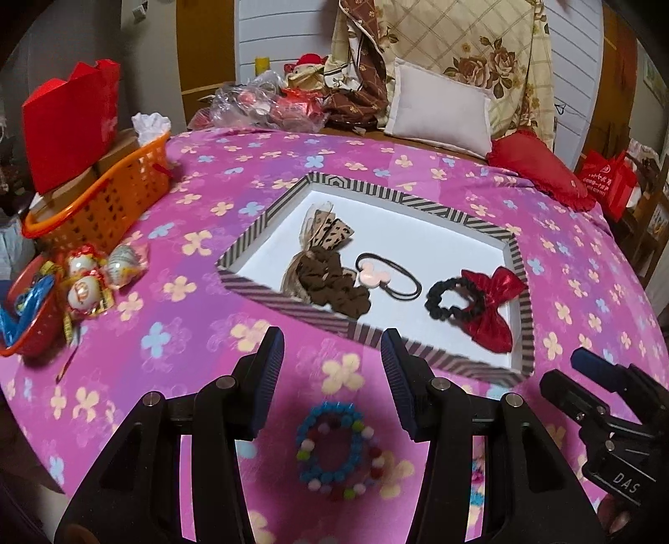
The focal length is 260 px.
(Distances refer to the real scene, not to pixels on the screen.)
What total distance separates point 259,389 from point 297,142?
0.639 m

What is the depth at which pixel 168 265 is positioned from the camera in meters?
0.291

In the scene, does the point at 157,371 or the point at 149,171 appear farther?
the point at 149,171

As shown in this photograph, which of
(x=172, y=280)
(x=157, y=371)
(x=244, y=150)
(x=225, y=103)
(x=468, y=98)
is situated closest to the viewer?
(x=157, y=371)

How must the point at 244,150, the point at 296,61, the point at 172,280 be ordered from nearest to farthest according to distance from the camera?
the point at 172,280
the point at 244,150
the point at 296,61

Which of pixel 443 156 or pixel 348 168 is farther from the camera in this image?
pixel 443 156

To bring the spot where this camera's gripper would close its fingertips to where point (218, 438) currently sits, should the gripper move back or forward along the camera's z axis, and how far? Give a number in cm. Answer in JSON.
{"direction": "back", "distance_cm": 7.7}

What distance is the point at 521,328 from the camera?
8.64 inches

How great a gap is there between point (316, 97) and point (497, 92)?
0.754 metres

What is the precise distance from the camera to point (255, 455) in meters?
0.160

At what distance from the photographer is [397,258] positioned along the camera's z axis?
1.019 feet

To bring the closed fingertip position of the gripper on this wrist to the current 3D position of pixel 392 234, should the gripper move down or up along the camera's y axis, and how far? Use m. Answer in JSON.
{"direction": "up", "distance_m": 0.089}

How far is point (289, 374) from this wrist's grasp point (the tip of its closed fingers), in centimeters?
10.3

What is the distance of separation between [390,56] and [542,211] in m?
0.789

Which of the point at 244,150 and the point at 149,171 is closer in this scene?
the point at 149,171

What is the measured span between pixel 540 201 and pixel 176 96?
1626mm

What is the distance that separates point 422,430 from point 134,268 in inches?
13.49

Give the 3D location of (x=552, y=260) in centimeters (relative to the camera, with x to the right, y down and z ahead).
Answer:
(39.9, -2.4, 33.5)

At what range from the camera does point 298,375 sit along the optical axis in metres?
0.212

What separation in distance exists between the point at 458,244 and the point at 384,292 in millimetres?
152

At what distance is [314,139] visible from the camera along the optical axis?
2.030 ft

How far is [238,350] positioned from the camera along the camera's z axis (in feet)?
0.733

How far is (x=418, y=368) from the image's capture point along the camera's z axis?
3.48 inches

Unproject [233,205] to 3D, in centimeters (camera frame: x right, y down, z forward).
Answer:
(-15.8, -11.1, 38.6)

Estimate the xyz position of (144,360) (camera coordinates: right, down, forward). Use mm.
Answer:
(-191, 88, 202)

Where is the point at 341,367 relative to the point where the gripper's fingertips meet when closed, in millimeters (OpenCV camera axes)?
(10, 48, 88)

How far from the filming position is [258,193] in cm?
41.2
